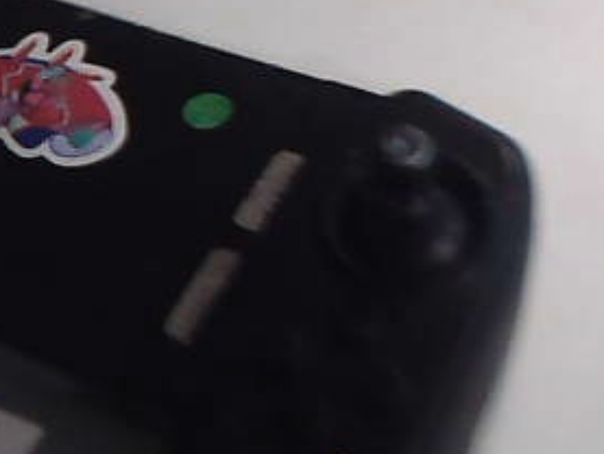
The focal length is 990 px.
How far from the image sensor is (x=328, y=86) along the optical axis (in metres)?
0.20

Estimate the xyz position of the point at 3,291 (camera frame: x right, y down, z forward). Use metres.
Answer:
(-0.054, 0.012, 0.186)

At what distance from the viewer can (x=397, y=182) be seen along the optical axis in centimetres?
16.9

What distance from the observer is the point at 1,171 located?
0.20m

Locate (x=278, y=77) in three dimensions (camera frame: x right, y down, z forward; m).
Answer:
(-0.005, -0.031, 0.208)

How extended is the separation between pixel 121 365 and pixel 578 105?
12.3cm

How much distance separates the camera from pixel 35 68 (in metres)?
0.22

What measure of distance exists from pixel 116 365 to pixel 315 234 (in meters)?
0.04

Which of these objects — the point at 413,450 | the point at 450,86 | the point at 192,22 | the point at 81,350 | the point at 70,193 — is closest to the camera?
the point at 413,450

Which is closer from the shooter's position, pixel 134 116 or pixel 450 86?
pixel 134 116

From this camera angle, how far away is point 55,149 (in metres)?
0.20

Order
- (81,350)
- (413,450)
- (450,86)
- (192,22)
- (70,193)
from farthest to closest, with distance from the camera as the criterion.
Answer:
1. (192,22)
2. (450,86)
3. (70,193)
4. (81,350)
5. (413,450)

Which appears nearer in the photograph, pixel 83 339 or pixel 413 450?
pixel 413 450

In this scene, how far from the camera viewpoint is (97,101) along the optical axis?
0.690ft

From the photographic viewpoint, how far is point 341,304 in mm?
167

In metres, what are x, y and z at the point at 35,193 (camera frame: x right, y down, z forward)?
(-0.052, -0.007, 0.198)

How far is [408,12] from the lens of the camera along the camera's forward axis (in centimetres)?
25.6

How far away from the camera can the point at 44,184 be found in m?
0.20

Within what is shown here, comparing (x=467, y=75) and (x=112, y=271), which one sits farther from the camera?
(x=467, y=75)

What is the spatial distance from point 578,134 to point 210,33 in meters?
0.10

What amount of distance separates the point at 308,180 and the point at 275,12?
0.287 ft

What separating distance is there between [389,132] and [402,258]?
1.00 inches

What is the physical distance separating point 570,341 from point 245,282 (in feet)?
0.22
